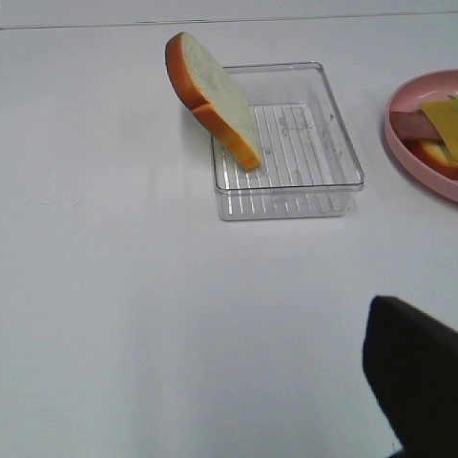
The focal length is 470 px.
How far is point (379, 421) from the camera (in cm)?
33.3
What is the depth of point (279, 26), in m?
0.684
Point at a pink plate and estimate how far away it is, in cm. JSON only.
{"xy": [439, 85], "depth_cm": 54.9}
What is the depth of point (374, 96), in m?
0.571
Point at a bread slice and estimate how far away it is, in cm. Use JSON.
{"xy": [217, 100], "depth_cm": 45.0}
